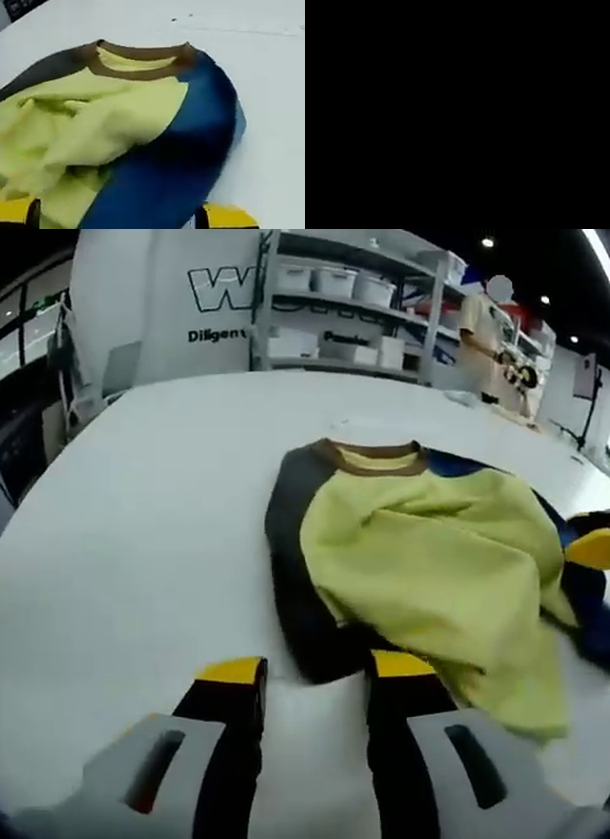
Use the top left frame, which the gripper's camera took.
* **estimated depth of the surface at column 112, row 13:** 18.7 inches
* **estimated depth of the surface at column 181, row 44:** 13.0 inches
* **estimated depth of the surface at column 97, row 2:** 21.8 inches
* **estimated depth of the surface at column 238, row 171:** 6.9 inches
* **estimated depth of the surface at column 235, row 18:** 14.8 inches
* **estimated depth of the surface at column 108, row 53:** 12.4 inches
